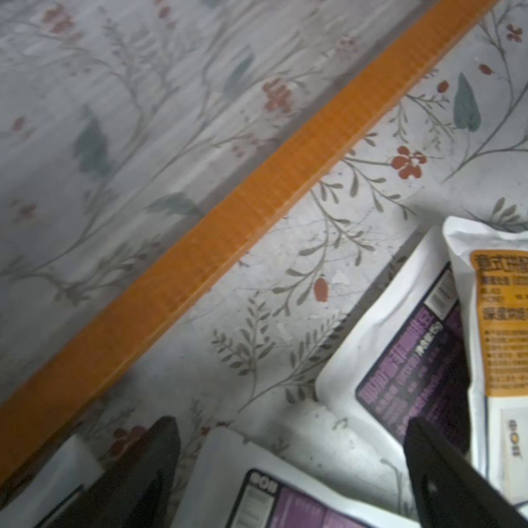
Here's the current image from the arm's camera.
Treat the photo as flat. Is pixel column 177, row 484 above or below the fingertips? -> below
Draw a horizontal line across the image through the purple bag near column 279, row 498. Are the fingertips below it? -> no
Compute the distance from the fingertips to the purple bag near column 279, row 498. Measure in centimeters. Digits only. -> 4.3
